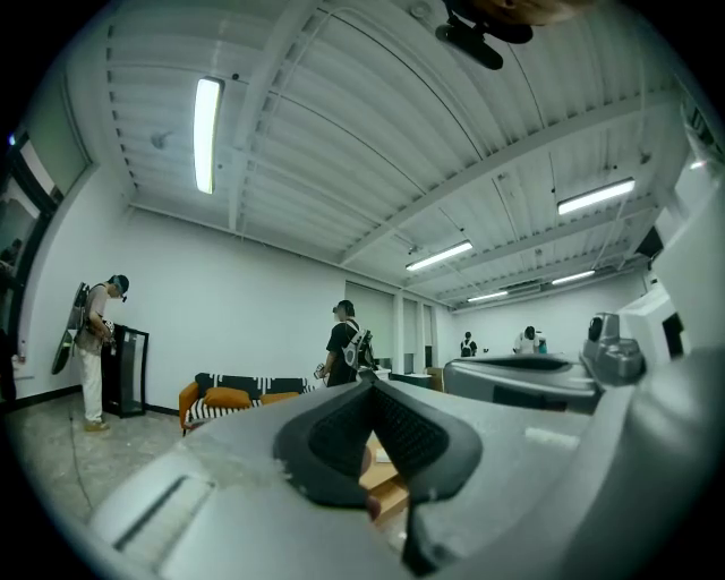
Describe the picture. A fisheye view from a gripper shows a large room where people wearing caps and backpack-like gear stand near furniture under bright strip lights.
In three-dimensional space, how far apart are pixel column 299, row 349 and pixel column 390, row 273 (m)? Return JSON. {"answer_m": 2.40}
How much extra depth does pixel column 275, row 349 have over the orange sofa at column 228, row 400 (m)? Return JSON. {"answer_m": 0.94}
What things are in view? There are several people, a sofa with cushions, a black cabinet-like frame, ceiling lights, and grey gripper parts up close.
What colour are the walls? The walls are white.
